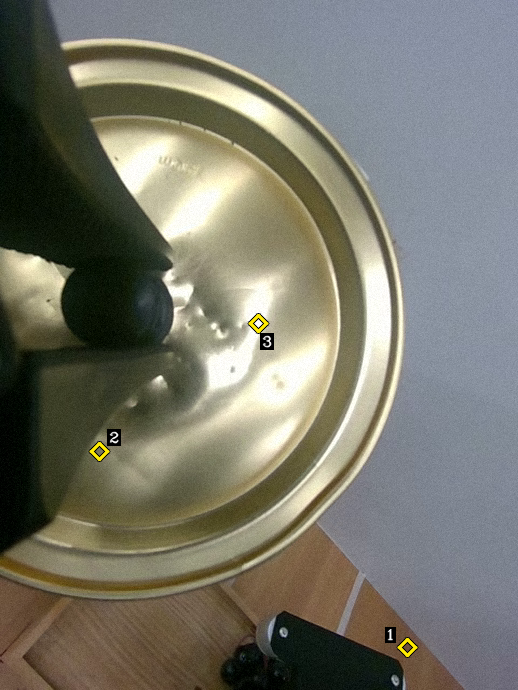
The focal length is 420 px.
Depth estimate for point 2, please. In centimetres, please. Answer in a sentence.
The distance from the camera to point 2 is 13.7 centimeters.
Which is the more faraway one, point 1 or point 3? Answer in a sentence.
Between point 1 and point 3, the one lying at greater depth is point 1.
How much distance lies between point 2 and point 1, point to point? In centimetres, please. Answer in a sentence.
The estimated distance from point 1 to point 2 is 61.7 centimeters.
